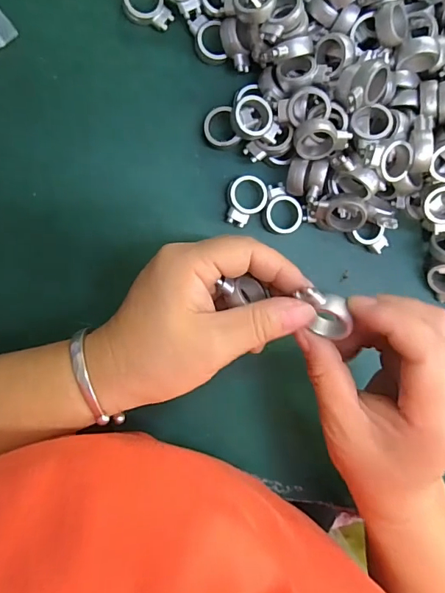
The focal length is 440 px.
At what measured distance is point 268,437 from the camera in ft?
1.05

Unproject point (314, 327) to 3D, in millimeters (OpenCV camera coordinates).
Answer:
(48, 15, 236)

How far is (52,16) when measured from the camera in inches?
9.82

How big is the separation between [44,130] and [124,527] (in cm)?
22.1

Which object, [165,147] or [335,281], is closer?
[165,147]

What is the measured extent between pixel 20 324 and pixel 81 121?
13.2 centimetres

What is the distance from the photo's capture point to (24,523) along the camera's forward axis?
0.478ft

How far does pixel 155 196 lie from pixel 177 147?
36 millimetres

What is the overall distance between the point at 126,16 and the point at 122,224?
0.13 metres

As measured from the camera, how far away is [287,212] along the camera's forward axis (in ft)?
0.97

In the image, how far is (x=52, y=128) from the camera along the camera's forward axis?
0.845 feet

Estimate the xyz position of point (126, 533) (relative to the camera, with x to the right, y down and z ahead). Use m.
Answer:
(-0.035, 0.085, 0.168)

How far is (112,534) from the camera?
163 mm

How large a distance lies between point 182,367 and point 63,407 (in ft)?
0.20

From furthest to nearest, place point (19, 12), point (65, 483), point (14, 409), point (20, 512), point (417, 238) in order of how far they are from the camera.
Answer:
1. point (417, 238)
2. point (19, 12)
3. point (14, 409)
4. point (65, 483)
5. point (20, 512)

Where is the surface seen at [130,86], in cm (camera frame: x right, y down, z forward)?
(-6.0, -13.7, 26.7)

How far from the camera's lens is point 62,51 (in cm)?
25.3

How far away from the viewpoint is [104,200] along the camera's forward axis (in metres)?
0.27

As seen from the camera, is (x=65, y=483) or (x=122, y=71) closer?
(x=65, y=483)

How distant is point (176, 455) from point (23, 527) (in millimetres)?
93

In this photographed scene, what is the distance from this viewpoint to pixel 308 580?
0.21m

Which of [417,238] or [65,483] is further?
[417,238]

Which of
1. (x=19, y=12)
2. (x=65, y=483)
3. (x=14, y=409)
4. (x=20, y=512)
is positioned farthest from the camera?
(x=19, y=12)
